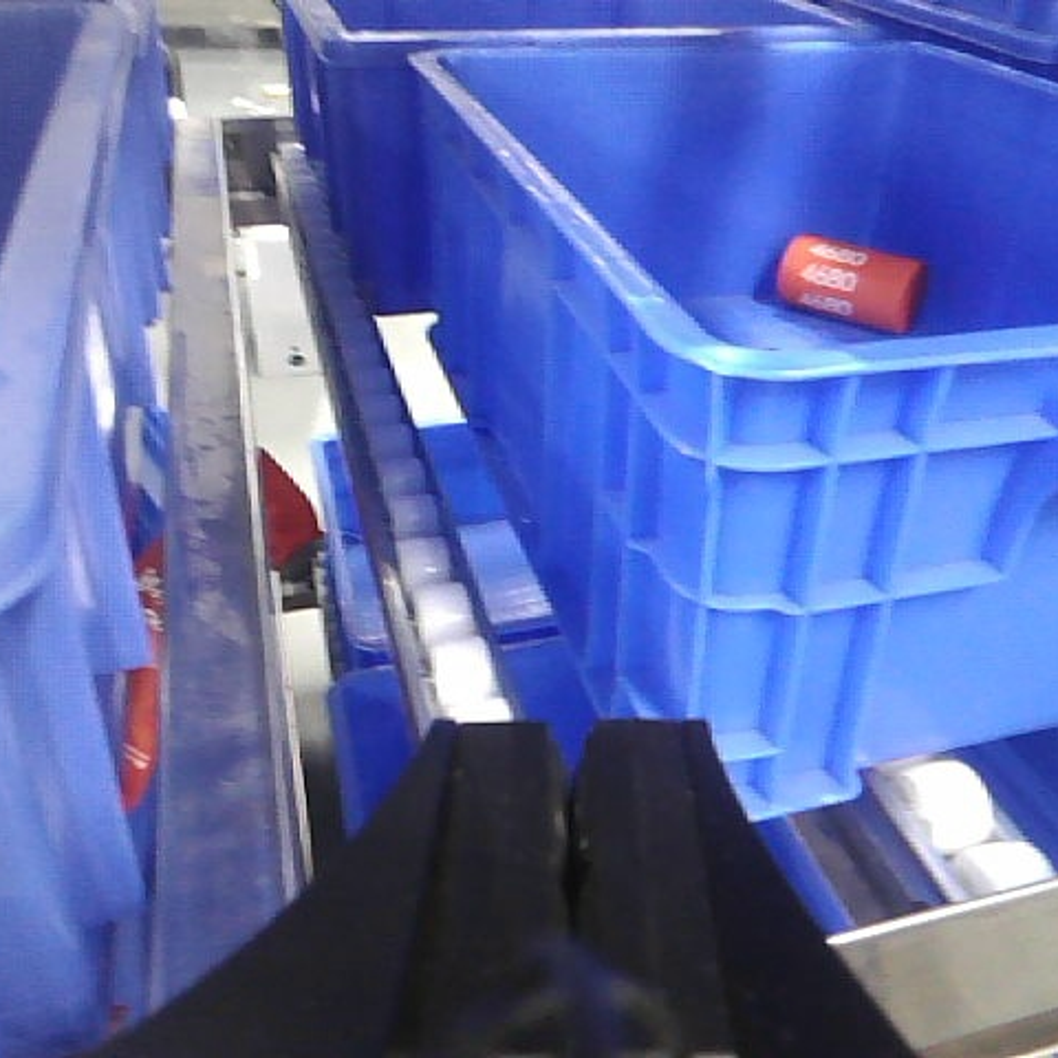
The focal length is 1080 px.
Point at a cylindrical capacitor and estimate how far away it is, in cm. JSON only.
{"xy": [832, 276], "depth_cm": 68.6}
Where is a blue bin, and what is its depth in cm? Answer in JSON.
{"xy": [851, 545], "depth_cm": 30.4}
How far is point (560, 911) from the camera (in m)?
0.085
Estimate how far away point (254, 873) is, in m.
0.289
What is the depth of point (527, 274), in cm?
41.5
